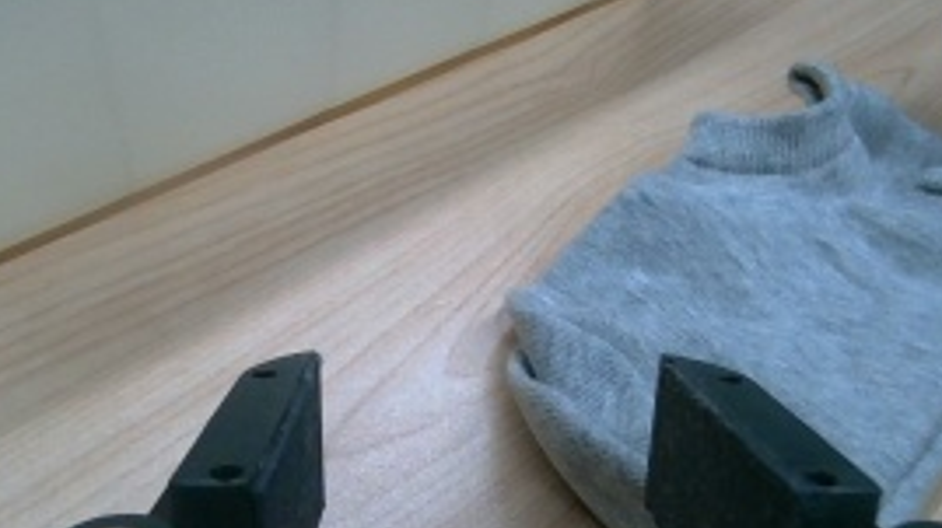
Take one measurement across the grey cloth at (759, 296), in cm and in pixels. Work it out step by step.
True size ≈ 8.2 cm
Opposite edges: (642, 175), (936, 480)
Size in pixels = √((936 - 642)² + (480 - 175)²) = 424 px
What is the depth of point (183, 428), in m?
0.137
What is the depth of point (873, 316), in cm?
15.8
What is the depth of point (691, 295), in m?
0.158
